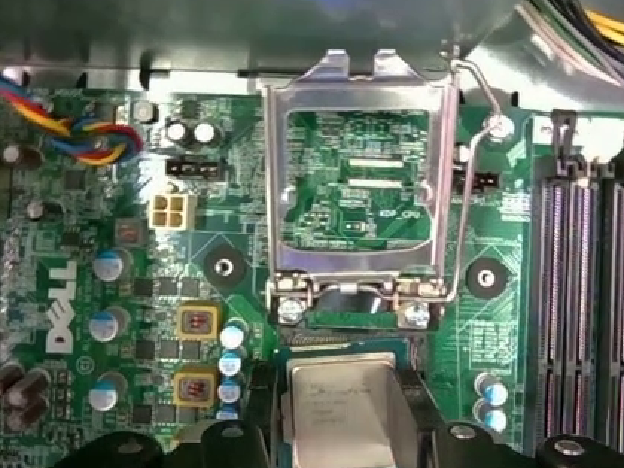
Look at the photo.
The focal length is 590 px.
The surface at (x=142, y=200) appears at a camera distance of 17.0 cm.
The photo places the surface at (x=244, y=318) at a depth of 17.2 cm.
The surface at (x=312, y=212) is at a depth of 17.1 cm.
